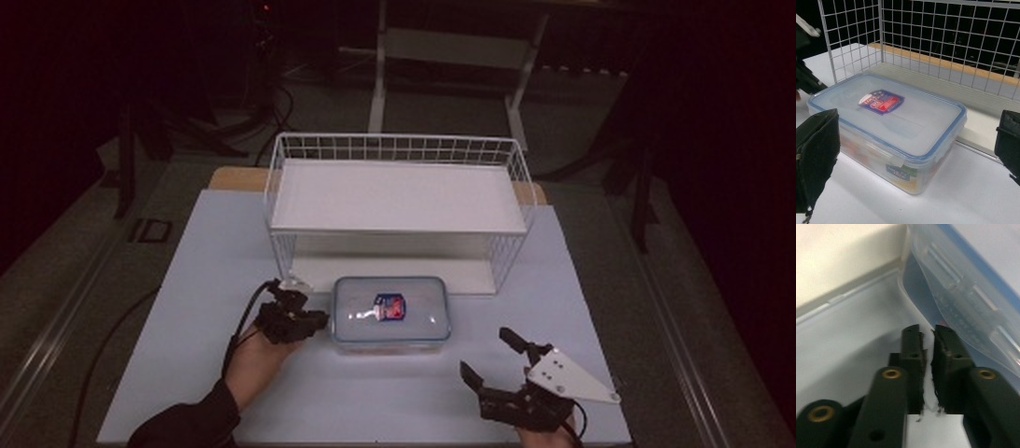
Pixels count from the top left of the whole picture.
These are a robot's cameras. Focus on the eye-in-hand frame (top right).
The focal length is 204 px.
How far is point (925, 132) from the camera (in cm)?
22.1
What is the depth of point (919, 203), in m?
0.225
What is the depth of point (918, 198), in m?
0.231
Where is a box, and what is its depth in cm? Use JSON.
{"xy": [888, 130], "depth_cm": 22.3}
